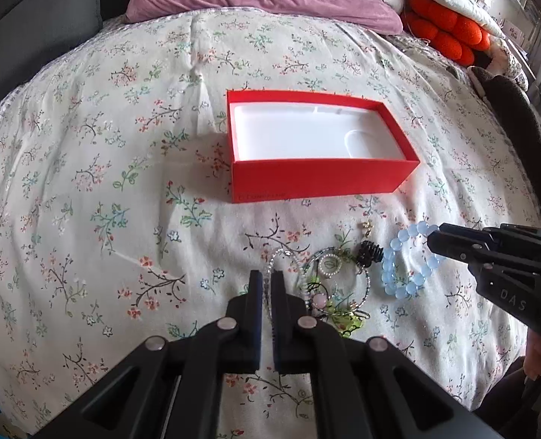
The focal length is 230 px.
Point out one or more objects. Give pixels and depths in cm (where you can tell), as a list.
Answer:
- orange knobbly cushion (448, 28)
- cream floral bedspread (124, 171): 19.7 cm

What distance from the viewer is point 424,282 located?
190 millimetres

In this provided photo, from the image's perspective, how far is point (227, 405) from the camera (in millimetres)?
129

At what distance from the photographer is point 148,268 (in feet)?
0.54

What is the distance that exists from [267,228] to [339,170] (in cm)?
7.8

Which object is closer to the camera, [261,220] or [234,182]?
[234,182]

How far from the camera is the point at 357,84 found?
0.31 meters

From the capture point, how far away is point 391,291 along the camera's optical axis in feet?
0.62

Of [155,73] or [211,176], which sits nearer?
[211,176]

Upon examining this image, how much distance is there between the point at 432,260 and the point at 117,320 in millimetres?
306

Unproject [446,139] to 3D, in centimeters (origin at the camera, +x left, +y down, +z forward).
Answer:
(-31.2, -14.1, 30.2)

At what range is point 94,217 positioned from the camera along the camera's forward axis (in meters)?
0.18

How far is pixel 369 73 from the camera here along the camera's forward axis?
1.100ft

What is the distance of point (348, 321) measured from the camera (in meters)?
0.17

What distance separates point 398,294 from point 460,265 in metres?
0.10

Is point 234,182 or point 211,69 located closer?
point 234,182

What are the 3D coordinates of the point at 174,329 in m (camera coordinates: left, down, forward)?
(0.073, 0.084, 0.151)

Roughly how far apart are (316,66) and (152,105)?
259mm
